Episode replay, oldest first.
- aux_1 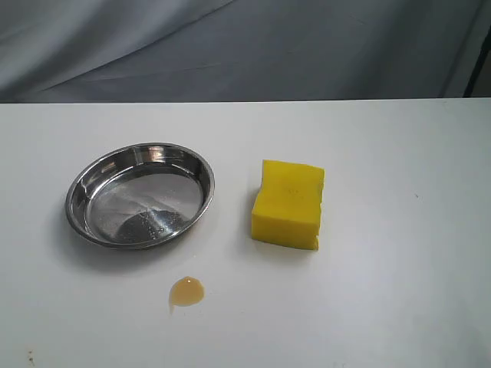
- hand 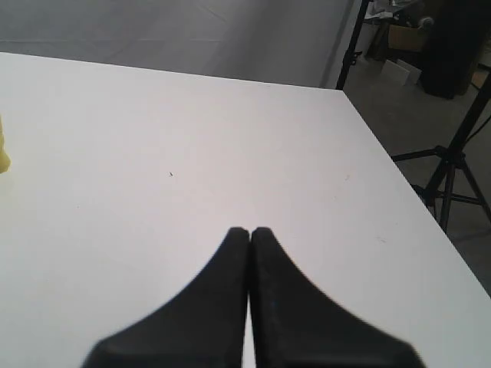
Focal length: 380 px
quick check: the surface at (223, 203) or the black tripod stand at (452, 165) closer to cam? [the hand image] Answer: the surface at (223, 203)
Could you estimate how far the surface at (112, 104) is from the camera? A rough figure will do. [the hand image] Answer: 538 mm
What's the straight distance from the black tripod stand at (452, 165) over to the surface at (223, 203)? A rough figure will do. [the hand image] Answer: 1033 mm
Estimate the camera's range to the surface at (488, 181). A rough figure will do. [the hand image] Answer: 2058 mm
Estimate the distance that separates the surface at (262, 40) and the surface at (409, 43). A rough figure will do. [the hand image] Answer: 2956 mm
